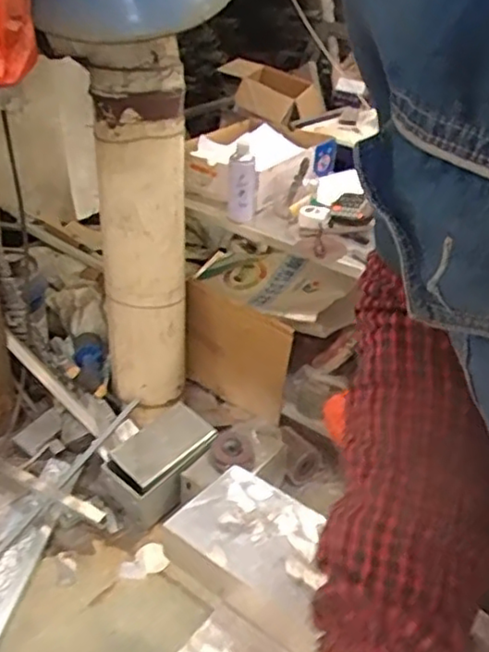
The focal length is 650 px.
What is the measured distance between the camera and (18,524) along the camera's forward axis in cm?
145.8

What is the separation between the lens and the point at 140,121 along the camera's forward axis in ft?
4.36

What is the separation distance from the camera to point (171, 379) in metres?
1.70

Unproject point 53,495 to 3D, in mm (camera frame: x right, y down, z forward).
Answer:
(-454, 401, 1527)

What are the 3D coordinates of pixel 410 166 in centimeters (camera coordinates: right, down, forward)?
(6.8, -6.5, 26.4)

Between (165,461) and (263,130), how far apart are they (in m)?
1.00

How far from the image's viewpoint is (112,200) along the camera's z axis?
142.8 cm

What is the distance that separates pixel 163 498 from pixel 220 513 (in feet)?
3.42

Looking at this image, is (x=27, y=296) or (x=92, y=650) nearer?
(x=92, y=650)

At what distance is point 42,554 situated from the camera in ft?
4.67

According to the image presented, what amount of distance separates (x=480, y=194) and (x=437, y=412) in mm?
178

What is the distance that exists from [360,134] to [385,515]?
6.015ft

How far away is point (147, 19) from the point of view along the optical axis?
3.961ft

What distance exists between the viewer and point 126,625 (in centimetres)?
132.1

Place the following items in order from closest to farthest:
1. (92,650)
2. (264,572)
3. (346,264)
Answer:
1. (264,572)
2. (92,650)
3. (346,264)

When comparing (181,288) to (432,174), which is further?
(181,288)

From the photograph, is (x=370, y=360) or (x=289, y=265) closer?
(x=370, y=360)

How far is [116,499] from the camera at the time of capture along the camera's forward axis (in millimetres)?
1545

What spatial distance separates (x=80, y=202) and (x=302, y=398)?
4.290 feet

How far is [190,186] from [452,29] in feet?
4.65

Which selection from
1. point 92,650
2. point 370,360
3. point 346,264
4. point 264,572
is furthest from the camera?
point 346,264

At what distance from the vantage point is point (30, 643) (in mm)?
1277

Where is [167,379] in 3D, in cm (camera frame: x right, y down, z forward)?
(-20.1, 14.0, 169.0)
